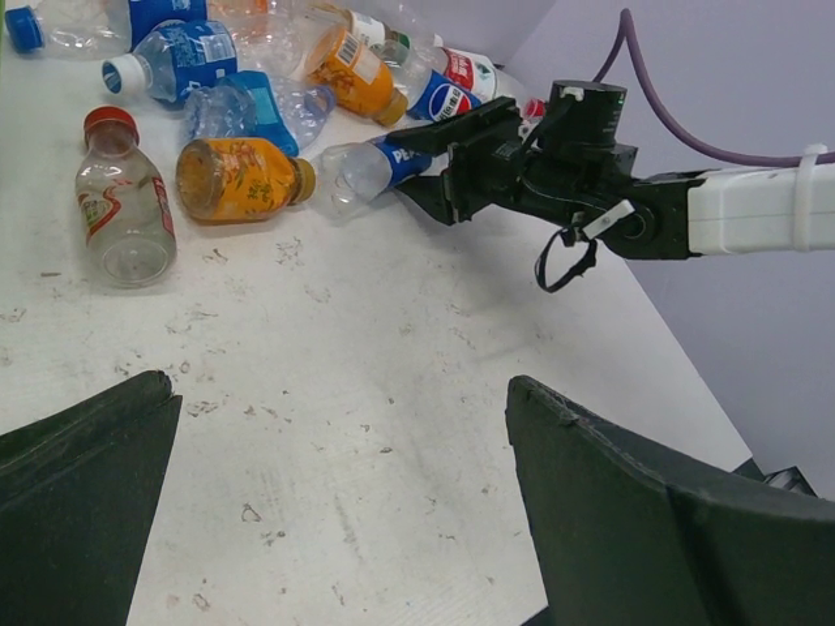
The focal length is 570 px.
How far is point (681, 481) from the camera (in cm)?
7.7
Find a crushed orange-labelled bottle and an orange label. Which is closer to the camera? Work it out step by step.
Crushed orange-labelled bottle: at (346, 65), depth ≈ 59.0 cm
Orange label: at (257, 170), depth ≈ 45.8 cm
Compare the depths: 45.8 < 59.0
Closer: orange label
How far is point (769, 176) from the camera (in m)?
0.364
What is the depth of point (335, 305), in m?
0.497
